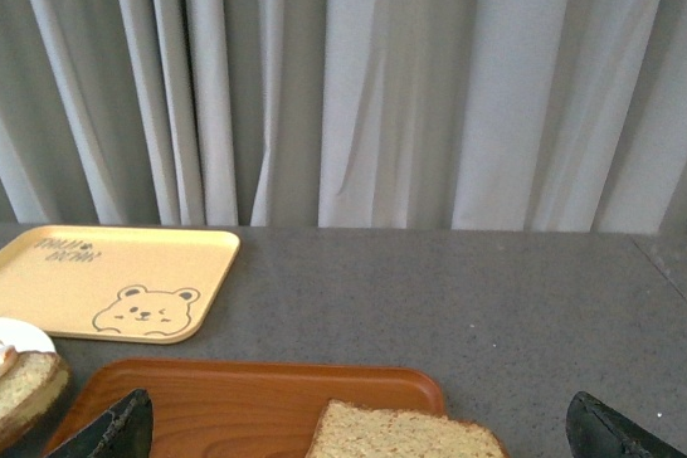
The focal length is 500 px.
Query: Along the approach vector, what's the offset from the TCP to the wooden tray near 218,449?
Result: 7.9 inches
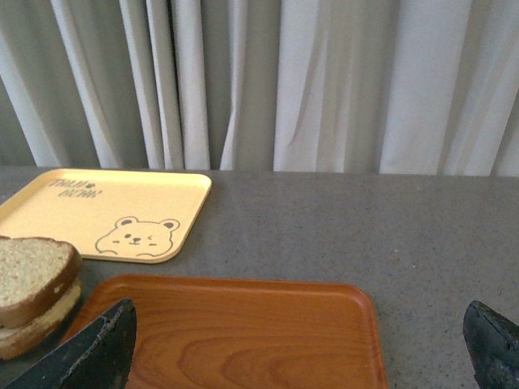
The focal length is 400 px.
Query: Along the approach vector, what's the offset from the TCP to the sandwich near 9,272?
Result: 8.7 inches
